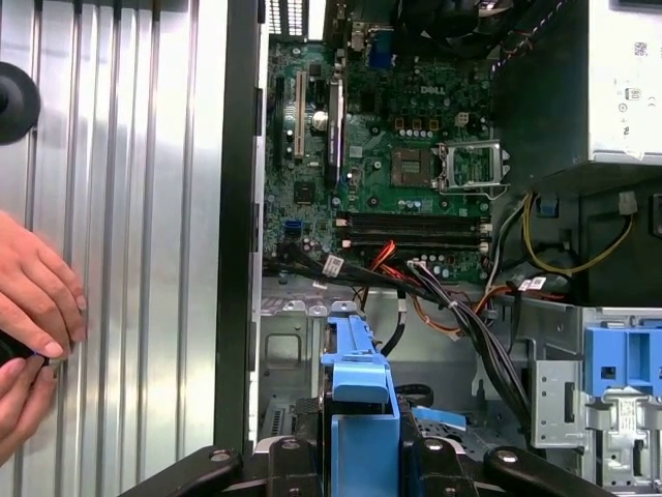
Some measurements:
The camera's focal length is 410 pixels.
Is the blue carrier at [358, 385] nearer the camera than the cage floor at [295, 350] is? Yes
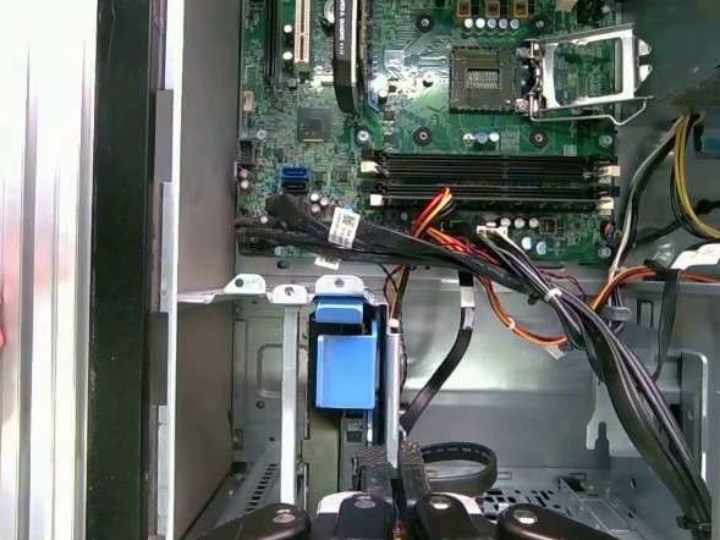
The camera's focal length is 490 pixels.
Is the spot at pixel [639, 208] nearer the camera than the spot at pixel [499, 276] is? No
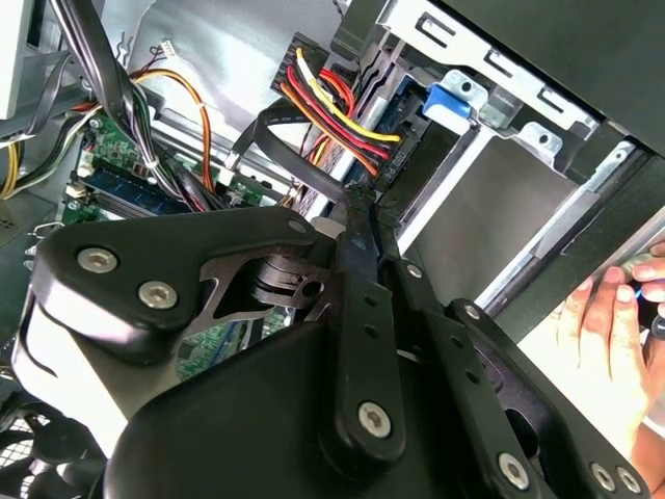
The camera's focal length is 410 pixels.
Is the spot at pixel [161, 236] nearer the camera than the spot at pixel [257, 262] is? Yes
